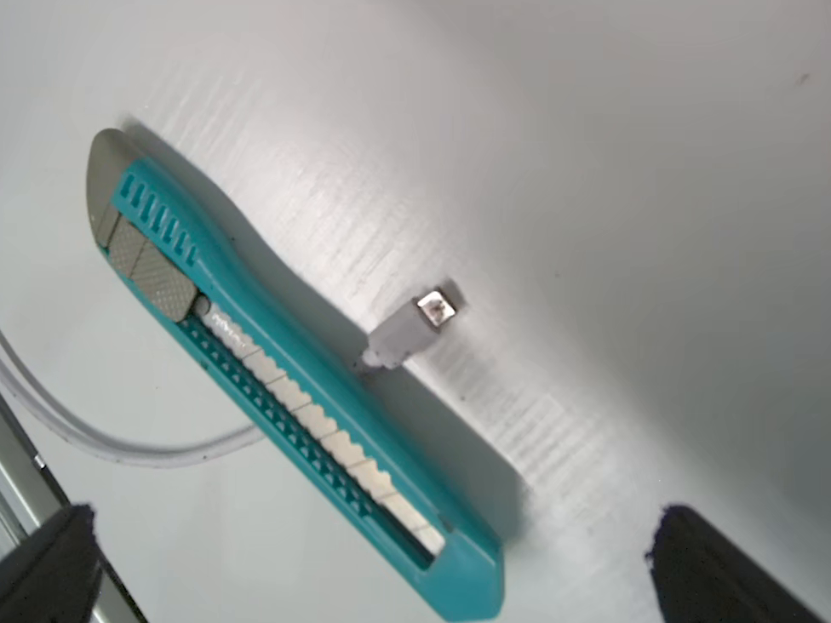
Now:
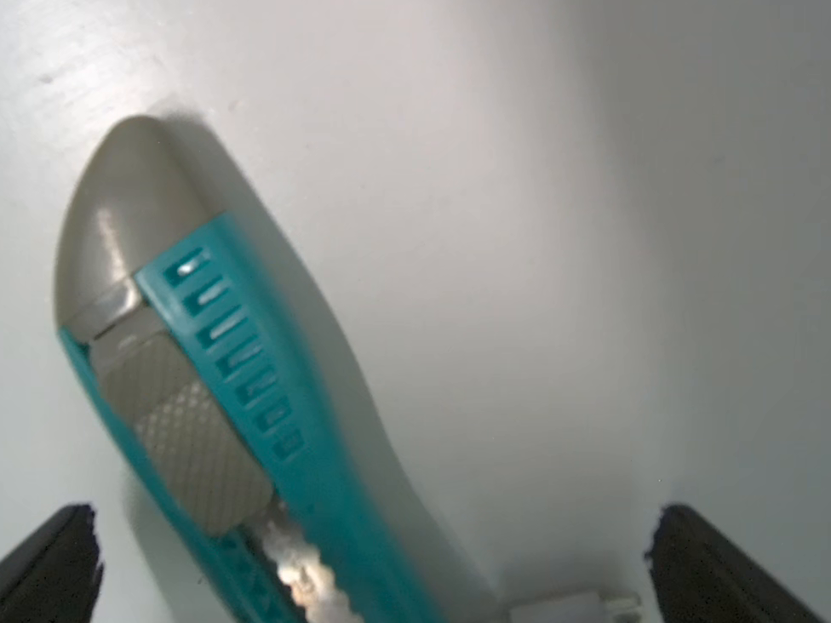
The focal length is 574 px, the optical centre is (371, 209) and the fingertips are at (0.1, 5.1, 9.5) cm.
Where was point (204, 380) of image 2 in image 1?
[150, 239]
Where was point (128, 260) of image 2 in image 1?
[108, 195]
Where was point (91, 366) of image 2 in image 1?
[110, 255]
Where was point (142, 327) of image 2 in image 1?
[122, 226]
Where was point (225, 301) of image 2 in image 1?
[147, 196]
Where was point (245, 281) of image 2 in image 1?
[156, 182]
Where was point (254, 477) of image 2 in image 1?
[186, 284]
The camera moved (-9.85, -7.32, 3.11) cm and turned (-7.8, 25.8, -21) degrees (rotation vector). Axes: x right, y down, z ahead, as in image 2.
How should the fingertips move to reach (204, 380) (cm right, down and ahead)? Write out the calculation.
Same point in image 1: (150, 239)
Lens distortion: small
With the camera's turn undone = (150, 239) rotated by (7.8, -25.8, 21) degrees = (-218, -15)
Disparity in x = -218 - 204 = -422 px
Pixels from centre = -218 - 371 = -589 px
Depth = (focal length * move right - pixels from centre * move ahead) / disparity = (574 * (-9.85) - (-589) * 3.11) / (-422) = (-5653.9 - (-1831.79)) / (-422) = -3822.11 / (-422) = 9.1 cm
Right of the camera ~ -2.6 cm
Down from the camera ~ 2.5 cm
Offset = (right, down, depth) - fingertips = (-2.6, 2.5, 9.1) - (0.1, 5.1, 9.5) = (-2.7, -2.6, -0.4) cm
If I closed now, would that point be between the fingertips? no
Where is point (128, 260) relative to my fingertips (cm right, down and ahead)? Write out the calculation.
Same point in image 1: (108, 195)
Lens distortion: small
With the camera's turn undone = (108, 195) rotated by (7.8, -25.8, 21) degrees = (-277, -105)
Disparity in x = -277 - 128 = -405 px
Pixels from centre = -277 - 371 = -648 px
Depth = (focal length * move right - pixels from centre * move ahead) / disparity = (574 * (-9.85) - (-648) * 3.11) / (-405) = (-5653.9 - (-2015.28)) / (-405) = -3638.62 / (-405) = 9.0 cm
Right of the camera = (x - centre x) * depth / focal length = (128 - 371) * 9.0 / 574 = -3.8 cm
Down from the camera = (y - centre y) * depth / focal length = (260 - 209) * 9.0 / 574 = 0.8 cm
Offset = (right, down, depth) - fingertips = (-3.8, 0.8, 9.0) - (0.1, 5.1, 9.5) = (-3.9, -4.3, -0.5) cm
If I closed now, would that point be between the fingertips? no
